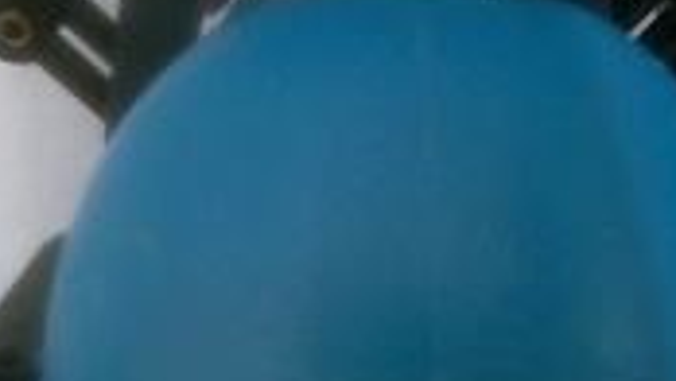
**Question:** Tell me if pixel (328, 13) is farther away than pixel (52, 40).
1. Yes
2. No
**Answer:** 2

**Question:** I'd like the distance from the camera to pixel (223, 145).
1. 0.070 m
2. 0.098 m
3. 0.035 m
4. 0.050 m
**Answer:** 1

**Question:** Pixel (495, 223) from pixel (674, 316), distance in metres?
**Answer:** 0.016 m.

**Question:** Estimate the distance from the camera to pixel (561, 305).
1. 0.150 m
2. 0.099 m
3. 0.065 m
**Answer:** 3

